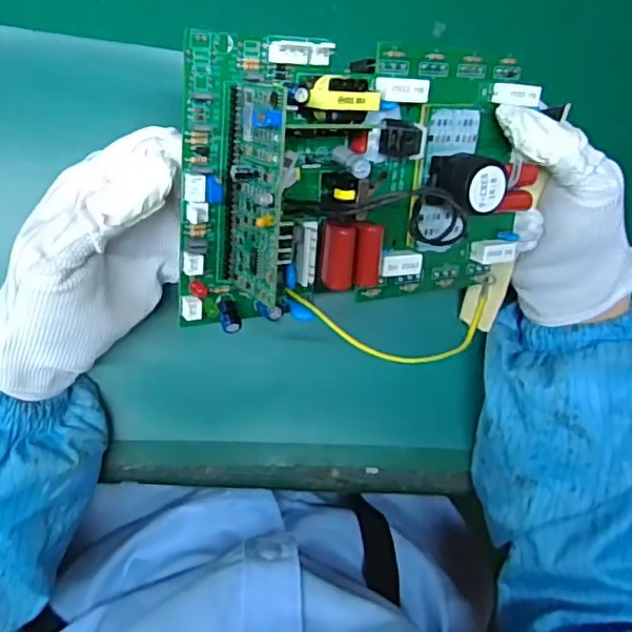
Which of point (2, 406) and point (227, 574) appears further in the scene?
point (227, 574)

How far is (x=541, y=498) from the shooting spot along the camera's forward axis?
0.365 meters

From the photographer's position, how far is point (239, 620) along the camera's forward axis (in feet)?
1.028

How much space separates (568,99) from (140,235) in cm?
38.0

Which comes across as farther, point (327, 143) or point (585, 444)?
point (585, 444)

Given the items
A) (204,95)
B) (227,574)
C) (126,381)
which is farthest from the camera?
(126,381)

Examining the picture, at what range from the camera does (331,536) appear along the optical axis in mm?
447

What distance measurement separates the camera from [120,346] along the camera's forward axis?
0.358m

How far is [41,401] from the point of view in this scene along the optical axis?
0.983 feet

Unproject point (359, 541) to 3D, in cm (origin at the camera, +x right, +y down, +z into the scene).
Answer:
(2.6, 14.6, 45.7)

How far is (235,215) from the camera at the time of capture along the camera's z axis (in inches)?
9.71

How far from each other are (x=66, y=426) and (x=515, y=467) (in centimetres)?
23.4

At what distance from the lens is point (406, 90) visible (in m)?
0.258

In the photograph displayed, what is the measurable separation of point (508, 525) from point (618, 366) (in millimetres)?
107

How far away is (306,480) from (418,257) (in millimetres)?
161

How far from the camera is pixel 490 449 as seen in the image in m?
0.381

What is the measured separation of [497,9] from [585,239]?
0.271 meters

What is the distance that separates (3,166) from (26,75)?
52 millimetres

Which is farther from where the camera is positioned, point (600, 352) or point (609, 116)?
point (609, 116)

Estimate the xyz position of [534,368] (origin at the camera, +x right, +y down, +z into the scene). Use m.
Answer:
(0.113, 0.024, 0.353)

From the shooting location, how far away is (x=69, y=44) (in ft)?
1.036

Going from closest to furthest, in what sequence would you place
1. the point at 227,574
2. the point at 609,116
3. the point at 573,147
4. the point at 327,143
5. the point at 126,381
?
the point at 327,143
the point at 573,147
the point at 227,574
the point at 126,381
the point at 609,116

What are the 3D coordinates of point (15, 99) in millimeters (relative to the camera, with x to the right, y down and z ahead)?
(-167, -120, 323)
